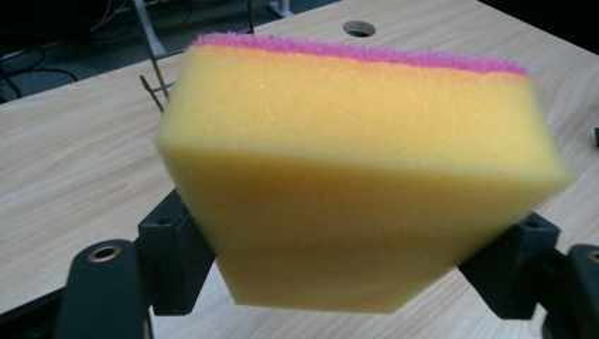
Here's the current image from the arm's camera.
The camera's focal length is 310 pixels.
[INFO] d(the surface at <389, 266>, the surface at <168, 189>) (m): 0.241
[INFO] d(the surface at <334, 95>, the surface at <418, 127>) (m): 0.014
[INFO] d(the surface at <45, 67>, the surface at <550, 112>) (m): 1.837
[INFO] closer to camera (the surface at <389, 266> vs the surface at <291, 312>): surface at <389, 266>
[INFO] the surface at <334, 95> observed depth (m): 0.048
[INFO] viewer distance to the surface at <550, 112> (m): 0.365
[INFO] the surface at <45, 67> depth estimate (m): 1.396
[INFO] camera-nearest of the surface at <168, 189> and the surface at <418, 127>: surface at <418, 127>
